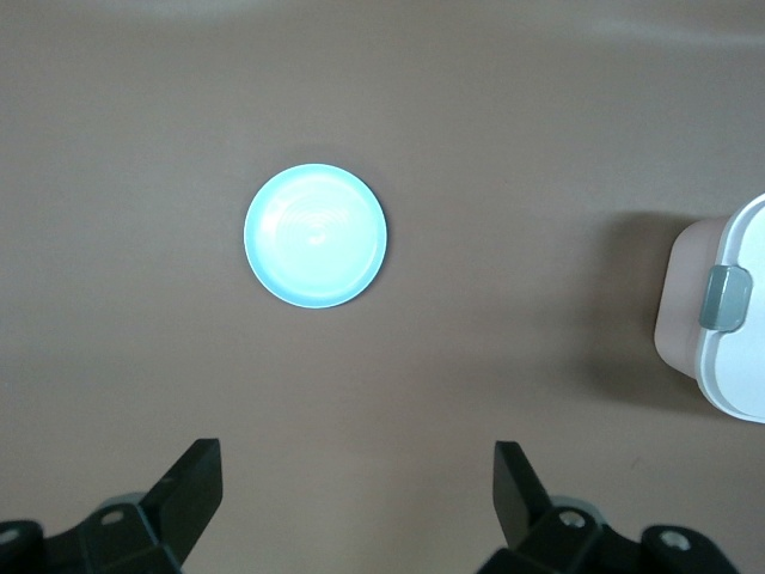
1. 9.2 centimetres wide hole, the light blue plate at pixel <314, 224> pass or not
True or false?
False
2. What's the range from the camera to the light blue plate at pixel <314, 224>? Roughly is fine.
61 centimetres
